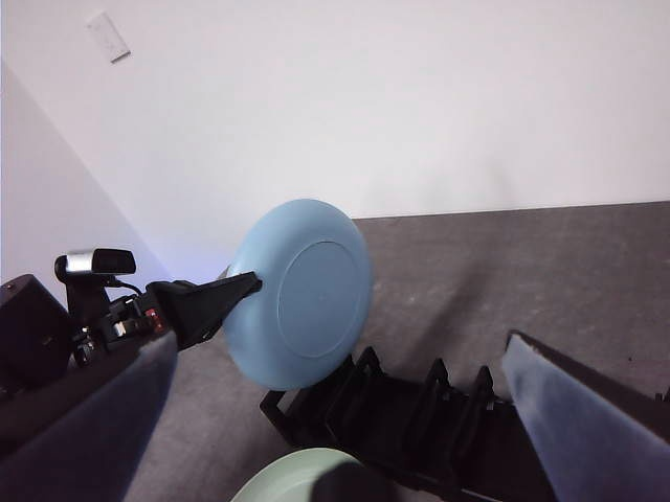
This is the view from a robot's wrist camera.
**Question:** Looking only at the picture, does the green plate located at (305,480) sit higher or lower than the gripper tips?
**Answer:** Lower

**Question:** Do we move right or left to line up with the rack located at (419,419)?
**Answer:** Right

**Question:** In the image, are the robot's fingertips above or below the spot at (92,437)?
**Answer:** Above

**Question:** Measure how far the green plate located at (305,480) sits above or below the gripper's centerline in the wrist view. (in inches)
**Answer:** 13.1 in down

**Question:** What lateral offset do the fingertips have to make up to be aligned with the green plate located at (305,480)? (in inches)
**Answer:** 1.5 in left

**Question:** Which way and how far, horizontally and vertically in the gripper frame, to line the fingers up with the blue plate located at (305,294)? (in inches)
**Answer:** 1.3 in left, then 4.3 in down

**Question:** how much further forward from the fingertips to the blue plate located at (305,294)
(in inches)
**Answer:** Roughly 9.7 in

